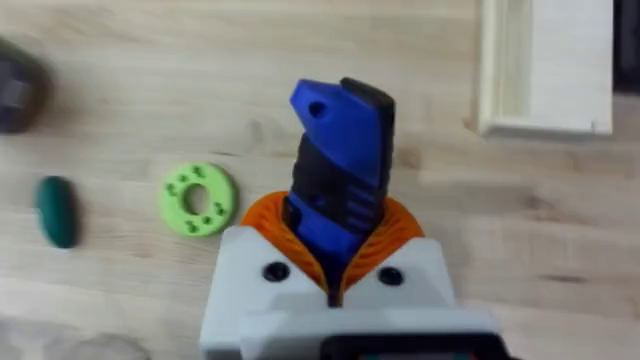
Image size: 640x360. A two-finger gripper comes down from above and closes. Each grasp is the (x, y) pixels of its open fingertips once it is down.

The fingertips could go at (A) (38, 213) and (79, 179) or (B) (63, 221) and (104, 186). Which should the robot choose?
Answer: A

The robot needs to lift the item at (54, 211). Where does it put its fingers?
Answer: [[37, 215], [88, 208]]

